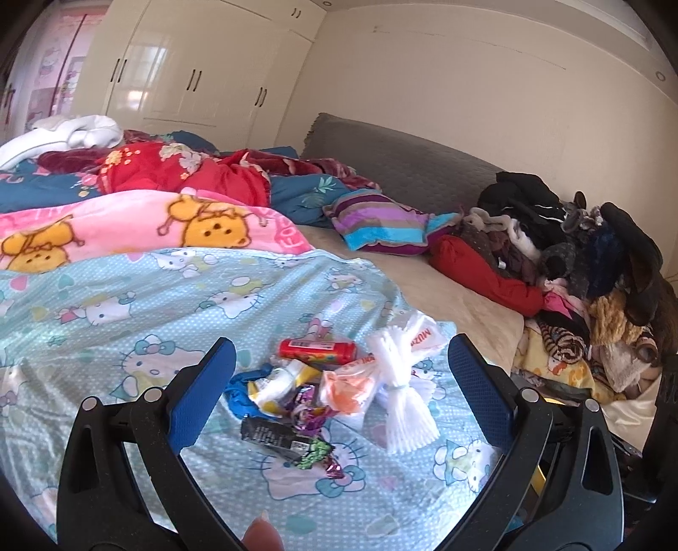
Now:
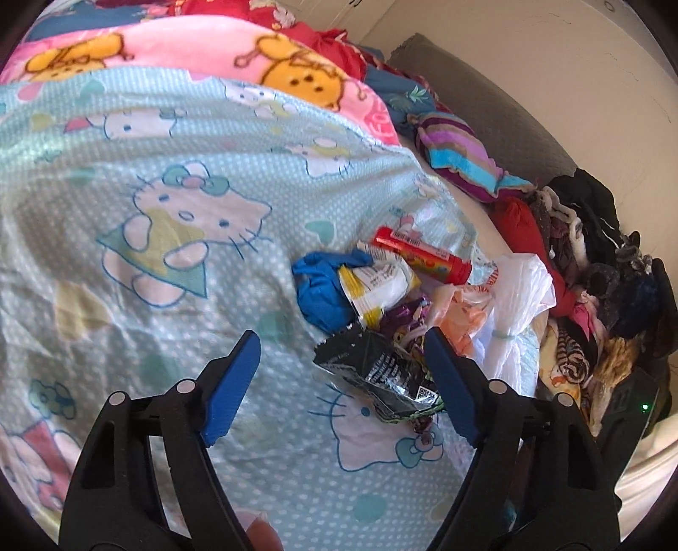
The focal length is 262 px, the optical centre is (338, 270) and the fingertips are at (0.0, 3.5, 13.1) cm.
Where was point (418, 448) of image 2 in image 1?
[338, 484]
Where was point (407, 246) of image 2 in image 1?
[301, 349]
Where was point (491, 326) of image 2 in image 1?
[381, 383]
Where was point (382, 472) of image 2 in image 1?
[306, 500]
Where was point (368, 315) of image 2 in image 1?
[265, 406]
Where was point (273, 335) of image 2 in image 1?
[219, 430]
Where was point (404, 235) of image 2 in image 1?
[304, 340]
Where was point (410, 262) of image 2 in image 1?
[306, 360]
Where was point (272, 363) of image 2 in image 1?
[221, 445]
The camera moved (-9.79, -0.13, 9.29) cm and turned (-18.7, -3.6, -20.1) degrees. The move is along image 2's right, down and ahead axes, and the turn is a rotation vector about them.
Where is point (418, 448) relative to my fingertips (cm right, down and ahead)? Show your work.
In image 1: (338, 484)
Lens distortion: too large to triangulate
Depth by eye ≈ 14.0 cm
Right of the camera ≈ 5.3 cm
Down from the camera ≈ 12.0 cm
Offset = (right, down, depth) - fingertips = (5.3, 12.0, 14.0) - (0.0, 3.5, 13.1) = (5.3, 8.5, 0.9) cm
Would closing now pinch that exact spot? no
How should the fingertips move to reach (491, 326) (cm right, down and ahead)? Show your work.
In image 1: (381, 383)
Lens distortion: too large to triangulate
Depth by eye ≈ 19.7 cm
Right of the camera ≈ 13.4 cm
Down from the camera ≈ 4.9 cm
Offset = (right, down, depth) - fingertips = (13.4, 4.9, 19.7) - (0.0, 3.5, 13.1) = (13.4, 1.4, 6.6) cm
Would closing now pinch that exact spot? no
